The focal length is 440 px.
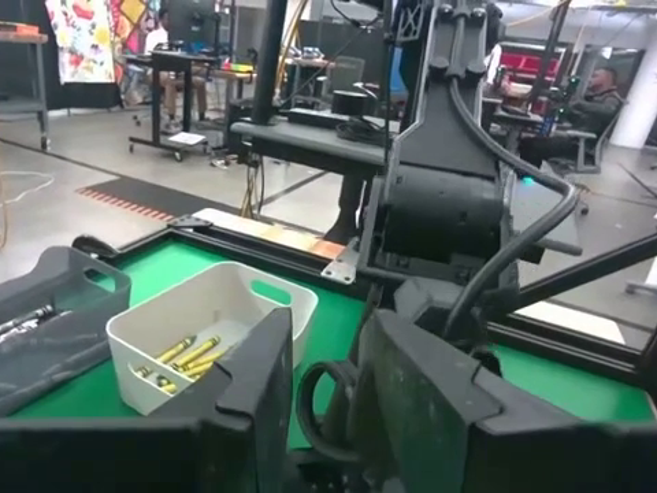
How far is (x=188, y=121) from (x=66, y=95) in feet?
5.840

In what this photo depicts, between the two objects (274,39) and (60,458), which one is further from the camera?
(274,39)

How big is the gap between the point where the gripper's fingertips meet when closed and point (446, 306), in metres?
0.090

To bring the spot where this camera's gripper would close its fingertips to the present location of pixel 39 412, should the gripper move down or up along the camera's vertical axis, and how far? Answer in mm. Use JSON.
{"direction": "down", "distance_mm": 132}

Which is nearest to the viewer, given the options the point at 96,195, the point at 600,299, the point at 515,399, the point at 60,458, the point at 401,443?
the point at 60,458

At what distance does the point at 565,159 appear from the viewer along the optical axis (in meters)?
3.888

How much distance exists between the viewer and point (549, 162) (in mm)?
3876

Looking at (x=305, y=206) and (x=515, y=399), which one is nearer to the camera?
(x=515, y=399)

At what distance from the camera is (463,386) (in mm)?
69

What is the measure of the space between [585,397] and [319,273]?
37.5 centimetres

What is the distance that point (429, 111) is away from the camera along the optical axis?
0.273 m

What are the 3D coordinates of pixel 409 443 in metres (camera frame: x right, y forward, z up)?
(0.015, 0.082, -0.036)

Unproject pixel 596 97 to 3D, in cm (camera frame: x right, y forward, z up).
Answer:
(226.7, 394.3, 126.5)

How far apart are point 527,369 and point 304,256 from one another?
0.364 m

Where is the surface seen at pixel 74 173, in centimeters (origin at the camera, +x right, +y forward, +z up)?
(-204.6, 341.3, 59.1)

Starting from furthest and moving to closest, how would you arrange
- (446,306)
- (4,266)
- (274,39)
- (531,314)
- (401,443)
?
(4,266) → (274,39) → (531,314) → (446,306) → (401,443)

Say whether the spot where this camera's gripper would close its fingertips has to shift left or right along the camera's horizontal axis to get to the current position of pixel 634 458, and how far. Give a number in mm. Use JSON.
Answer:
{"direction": "right", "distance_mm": 23}

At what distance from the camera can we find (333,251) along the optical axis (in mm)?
786

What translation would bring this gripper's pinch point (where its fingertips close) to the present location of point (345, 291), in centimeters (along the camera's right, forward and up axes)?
(2.3, 56.1, -4.7)

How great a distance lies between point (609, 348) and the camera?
0.619 m

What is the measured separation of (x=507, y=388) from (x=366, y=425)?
0.123 metres

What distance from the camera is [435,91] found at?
28.5 centimetres

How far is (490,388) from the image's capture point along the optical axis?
6.9cm

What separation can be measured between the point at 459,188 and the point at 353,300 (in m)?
0.433

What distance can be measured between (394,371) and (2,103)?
4.677m

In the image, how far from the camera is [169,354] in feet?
1.529

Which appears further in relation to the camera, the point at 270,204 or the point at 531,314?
the point at 270,204
